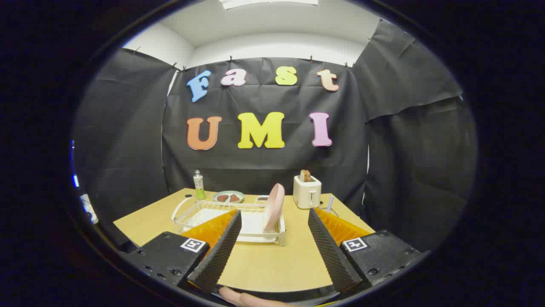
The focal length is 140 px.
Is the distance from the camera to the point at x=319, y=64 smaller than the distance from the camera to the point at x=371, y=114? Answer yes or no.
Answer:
No.
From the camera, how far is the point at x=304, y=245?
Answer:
~366 millimetres.
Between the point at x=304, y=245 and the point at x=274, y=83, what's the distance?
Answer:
~1242 millimetres.
